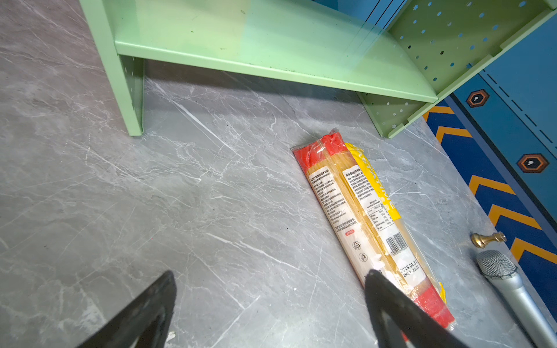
- At what distance from the camera does the spot at pixel (424, 232) appear?
- approx. 37.4 centimeters
- how about the spot at pixel (127, 150), is it farther than 34 centimeters from the camera
- no
- Distance of the spot at pixel (81, 318) from the lens?
- approx. 16.6 centimeters
- Where along the depth axis is the spot at pixel (489, 297), counting from the camera?
- approx. 35.9 centimeters
